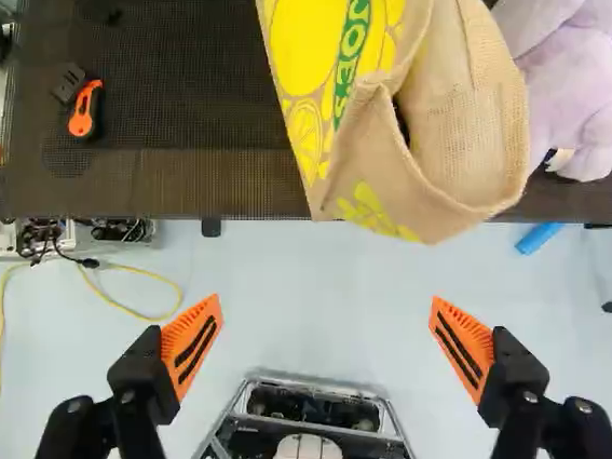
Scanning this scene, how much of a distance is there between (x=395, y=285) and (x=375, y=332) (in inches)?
8.11

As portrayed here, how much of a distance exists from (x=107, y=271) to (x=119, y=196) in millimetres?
874

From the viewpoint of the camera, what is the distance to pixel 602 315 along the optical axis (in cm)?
93.9

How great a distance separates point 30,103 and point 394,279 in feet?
3.544

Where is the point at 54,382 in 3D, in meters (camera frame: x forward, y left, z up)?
(1.070, 1.047, -0.638)

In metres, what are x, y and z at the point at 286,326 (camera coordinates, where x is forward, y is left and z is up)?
(1.030, 0.081, -0.395)

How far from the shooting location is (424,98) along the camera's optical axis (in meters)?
0.179

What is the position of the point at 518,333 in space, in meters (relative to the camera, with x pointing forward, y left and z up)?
(0.966, -0.875, -0.426)

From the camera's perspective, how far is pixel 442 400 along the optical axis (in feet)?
3.128

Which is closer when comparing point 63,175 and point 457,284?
point 63,175

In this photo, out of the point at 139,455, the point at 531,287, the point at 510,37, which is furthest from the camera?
the point at 531,287

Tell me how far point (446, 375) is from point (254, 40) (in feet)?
4.014

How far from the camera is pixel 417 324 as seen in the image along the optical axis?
993 millimetres

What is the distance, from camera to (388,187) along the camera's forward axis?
0.158 meters

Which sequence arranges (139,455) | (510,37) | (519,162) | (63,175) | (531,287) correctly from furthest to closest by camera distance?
1. (531,287)
2. (63,175)
3. (510,37)
4. (519,162)
5. (139,455)

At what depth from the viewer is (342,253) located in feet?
3.431

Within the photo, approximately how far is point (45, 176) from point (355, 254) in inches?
34.76

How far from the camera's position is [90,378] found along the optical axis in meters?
1.062

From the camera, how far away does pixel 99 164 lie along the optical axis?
45.4 centimetres

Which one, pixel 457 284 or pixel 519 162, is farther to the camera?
pixel 457 284

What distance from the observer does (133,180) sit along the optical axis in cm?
44.8

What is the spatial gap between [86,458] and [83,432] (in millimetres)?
12

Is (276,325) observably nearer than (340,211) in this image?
No
